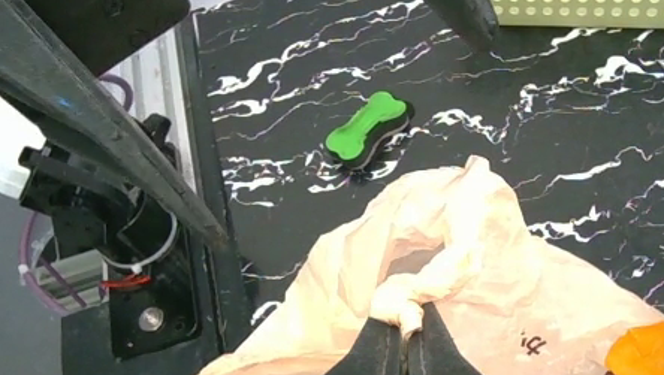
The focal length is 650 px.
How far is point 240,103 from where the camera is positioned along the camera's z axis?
63.3 centimetres

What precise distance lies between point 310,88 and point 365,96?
0.056 metres

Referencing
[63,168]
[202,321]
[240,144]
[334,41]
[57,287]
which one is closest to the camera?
[63,168]

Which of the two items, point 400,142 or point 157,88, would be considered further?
point 157,88

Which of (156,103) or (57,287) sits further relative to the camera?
(156,103)

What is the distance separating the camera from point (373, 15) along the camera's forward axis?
0.655 meters

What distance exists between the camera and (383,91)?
22.42 inches

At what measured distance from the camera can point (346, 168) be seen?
56.0 cm

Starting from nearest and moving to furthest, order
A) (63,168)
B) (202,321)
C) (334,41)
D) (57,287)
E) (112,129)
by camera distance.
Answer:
(112,129)
(63,168)
(202,321)
(57,287)
(334,41)

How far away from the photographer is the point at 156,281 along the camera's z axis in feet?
1.755

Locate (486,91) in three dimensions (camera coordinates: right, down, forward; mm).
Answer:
(137, -84, 567)

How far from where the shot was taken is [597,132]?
51.5 centimetres

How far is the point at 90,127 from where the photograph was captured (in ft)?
0.527

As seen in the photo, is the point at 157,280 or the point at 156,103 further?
the point at 156,103

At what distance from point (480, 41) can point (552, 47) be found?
1.416ft

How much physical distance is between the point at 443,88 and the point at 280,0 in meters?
0.221

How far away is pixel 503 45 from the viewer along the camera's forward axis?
0.592 meters

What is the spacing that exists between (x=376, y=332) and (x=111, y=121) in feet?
0.277

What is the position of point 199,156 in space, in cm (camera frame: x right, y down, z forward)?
(-11.7, -2.7, 61.0)

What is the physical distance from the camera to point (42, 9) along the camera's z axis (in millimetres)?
190

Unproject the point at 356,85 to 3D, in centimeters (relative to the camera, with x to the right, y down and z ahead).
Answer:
(2.5, -9.3, 60.9)

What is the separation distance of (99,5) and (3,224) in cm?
48.9

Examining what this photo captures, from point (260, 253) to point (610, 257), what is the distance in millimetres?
274
